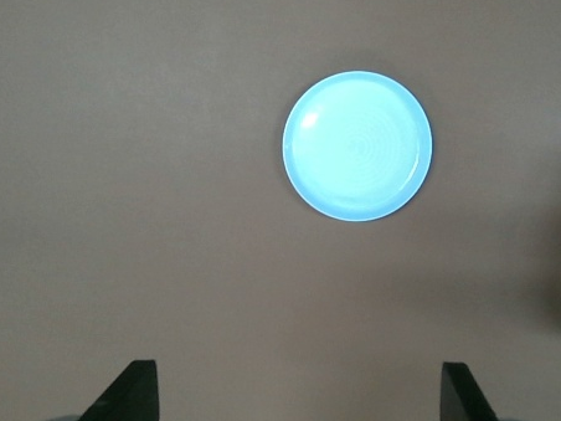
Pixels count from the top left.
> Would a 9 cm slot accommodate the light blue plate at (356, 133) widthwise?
No.
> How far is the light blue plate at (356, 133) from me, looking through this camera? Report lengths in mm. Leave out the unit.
609
